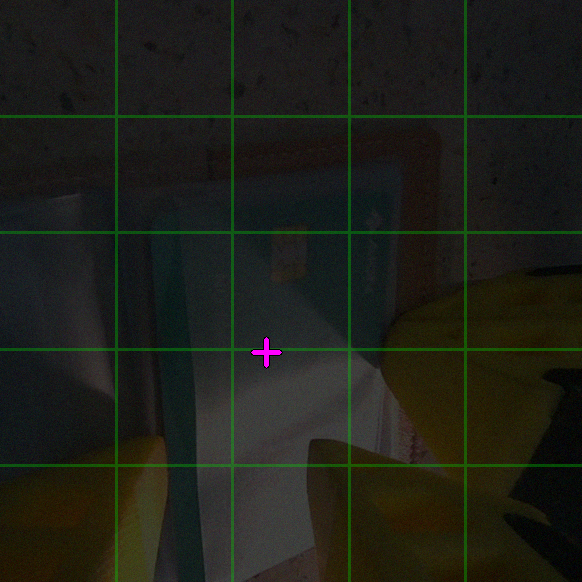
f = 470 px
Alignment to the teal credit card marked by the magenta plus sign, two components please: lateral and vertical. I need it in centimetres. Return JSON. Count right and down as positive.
{"right_cm": 0.6, "down_cm": -1.6}
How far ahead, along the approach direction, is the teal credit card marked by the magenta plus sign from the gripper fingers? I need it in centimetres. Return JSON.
{"estimate_cm": 1.6}
